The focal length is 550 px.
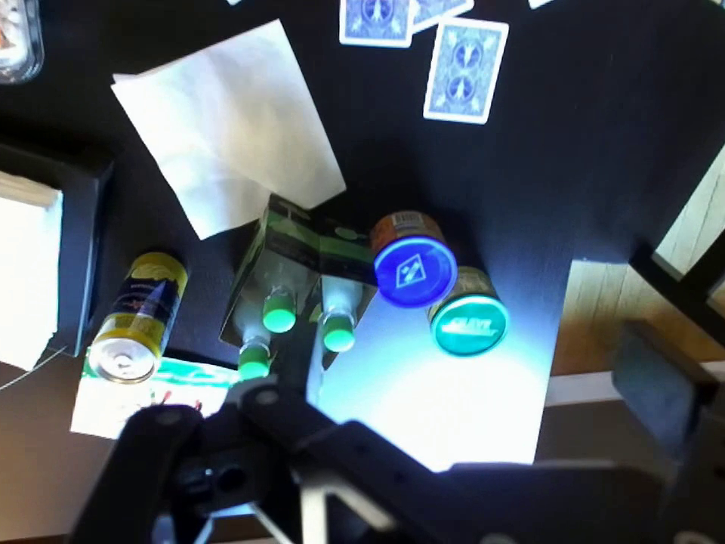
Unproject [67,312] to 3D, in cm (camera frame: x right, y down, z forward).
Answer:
(-29.7, 4.1, 56.0)

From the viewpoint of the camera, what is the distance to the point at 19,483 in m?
0.750

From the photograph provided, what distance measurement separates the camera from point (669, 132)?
0.847 m

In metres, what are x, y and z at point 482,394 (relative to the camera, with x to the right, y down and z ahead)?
(0.161, 0.164, 0.743)

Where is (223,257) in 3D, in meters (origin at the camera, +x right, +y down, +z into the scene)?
(-0.148, -0.016, 0.592)

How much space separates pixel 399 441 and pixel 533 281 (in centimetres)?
30.2

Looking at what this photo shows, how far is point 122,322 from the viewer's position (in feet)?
1.549

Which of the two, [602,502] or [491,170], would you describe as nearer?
[602,502]

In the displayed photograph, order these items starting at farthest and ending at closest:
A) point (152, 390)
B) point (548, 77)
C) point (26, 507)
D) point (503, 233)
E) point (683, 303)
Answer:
point (683, 303), point (26, 507), point (152, 390), point (503, 233), point (548, 77)

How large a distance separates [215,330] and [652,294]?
145.6 cm

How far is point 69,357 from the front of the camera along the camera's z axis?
2.105 ft

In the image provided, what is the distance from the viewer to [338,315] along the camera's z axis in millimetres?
471

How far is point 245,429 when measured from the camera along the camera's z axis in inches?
4.38

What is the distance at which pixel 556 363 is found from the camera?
5.861 feet

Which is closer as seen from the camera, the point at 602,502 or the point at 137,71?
the point at 602,502

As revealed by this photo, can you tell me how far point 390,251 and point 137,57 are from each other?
0.279m

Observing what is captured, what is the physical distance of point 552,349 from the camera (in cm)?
71.0

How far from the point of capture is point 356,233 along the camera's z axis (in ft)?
1.883

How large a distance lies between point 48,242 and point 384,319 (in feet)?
1.170

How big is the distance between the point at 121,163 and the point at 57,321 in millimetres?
176

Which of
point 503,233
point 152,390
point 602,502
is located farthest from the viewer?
point 152,390

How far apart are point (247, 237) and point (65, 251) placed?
0.170m

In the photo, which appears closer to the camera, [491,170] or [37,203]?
[37,203]
